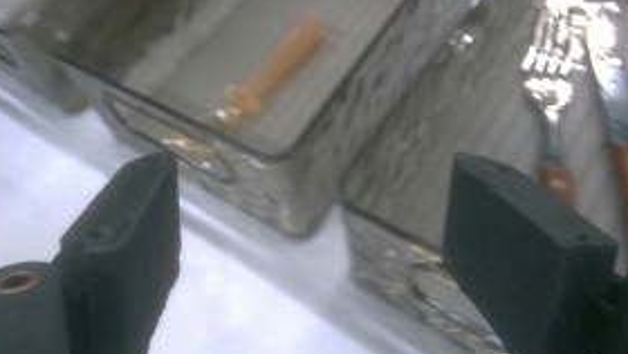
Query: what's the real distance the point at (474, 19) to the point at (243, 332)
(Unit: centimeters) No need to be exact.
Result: 18cm
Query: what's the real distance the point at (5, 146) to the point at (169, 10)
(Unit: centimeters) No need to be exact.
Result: 14cm
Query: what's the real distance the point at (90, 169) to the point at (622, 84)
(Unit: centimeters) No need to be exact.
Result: 31cm
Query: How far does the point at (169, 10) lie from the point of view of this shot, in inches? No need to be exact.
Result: 12in
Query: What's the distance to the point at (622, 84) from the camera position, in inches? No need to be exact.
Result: 11in
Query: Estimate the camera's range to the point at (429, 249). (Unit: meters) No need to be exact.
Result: 0.16m
